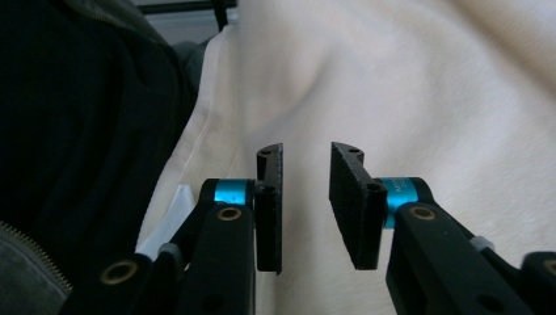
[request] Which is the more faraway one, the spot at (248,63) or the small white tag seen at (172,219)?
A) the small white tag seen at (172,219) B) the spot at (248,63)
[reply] B)
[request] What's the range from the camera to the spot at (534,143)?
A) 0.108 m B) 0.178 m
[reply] B)
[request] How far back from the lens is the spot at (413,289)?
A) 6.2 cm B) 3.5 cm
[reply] A)
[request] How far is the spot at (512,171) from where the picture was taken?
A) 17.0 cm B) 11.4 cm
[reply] A)
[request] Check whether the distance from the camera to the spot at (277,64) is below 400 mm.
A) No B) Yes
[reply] B)
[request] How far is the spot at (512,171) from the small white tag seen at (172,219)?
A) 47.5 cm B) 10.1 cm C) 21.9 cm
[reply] C)
